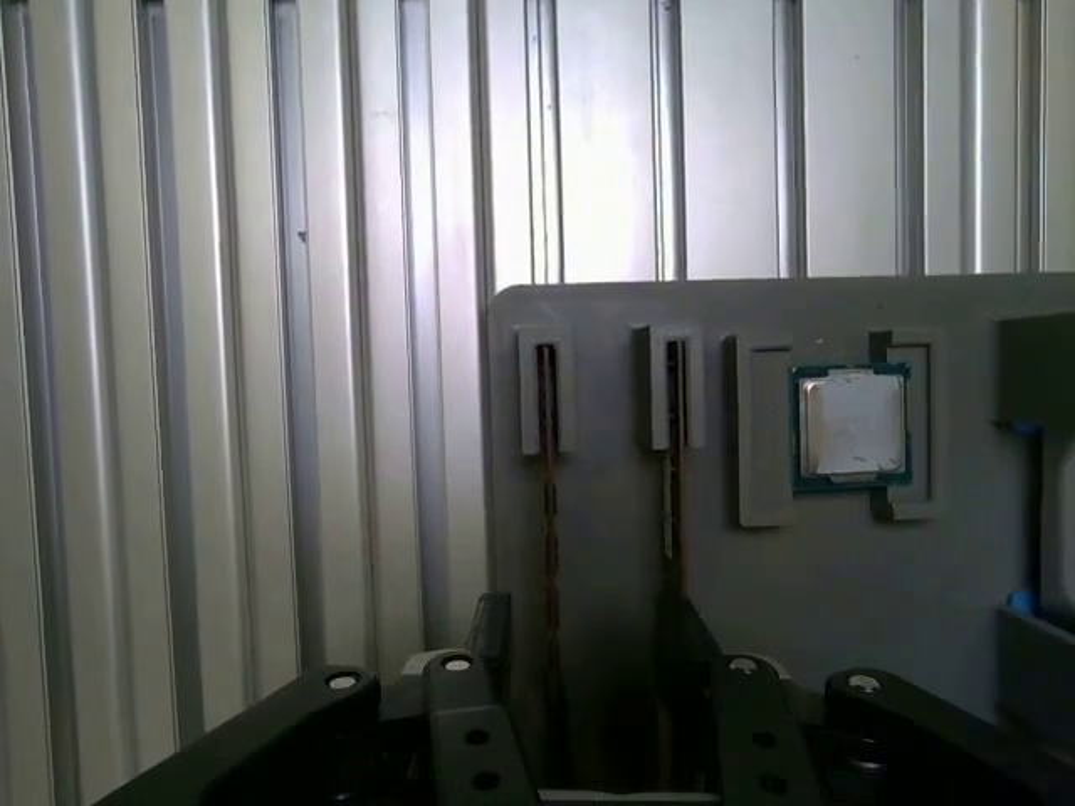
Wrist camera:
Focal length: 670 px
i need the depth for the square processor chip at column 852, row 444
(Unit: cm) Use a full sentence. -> In camera coordinates, the square processor chip at column 852, row 444 has a depth of 19.6 cm.
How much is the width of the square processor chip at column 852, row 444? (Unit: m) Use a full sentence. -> A grasp on the square processor chip at column 852, row 444 requires a jaw opening of about 0.034 m.
